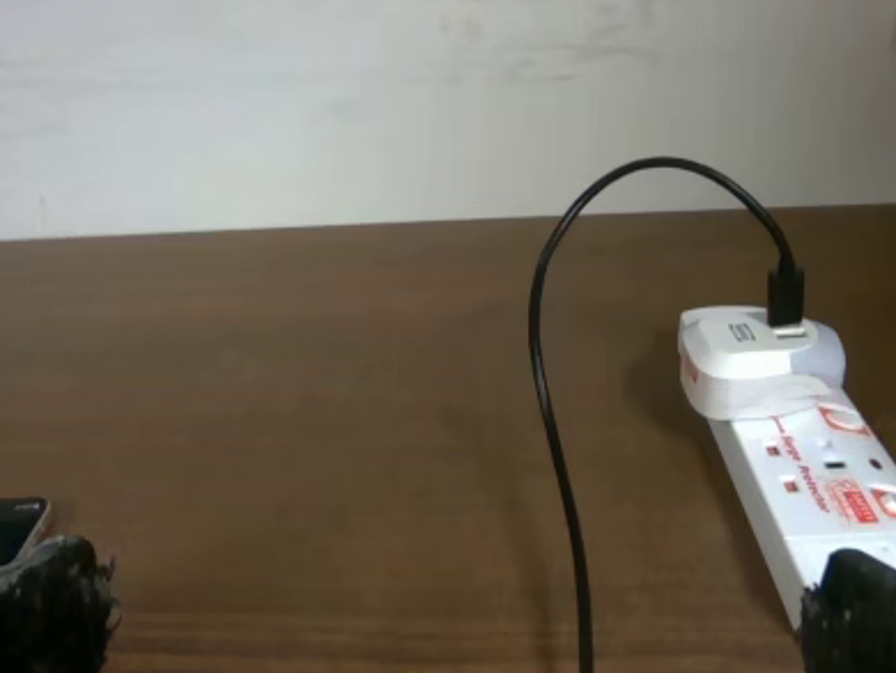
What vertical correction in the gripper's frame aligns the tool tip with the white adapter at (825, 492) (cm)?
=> 12.2 cm down
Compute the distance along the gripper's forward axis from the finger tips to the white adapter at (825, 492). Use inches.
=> ~6.8 in
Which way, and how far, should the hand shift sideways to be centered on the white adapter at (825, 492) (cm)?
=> 14.5 cm to the right
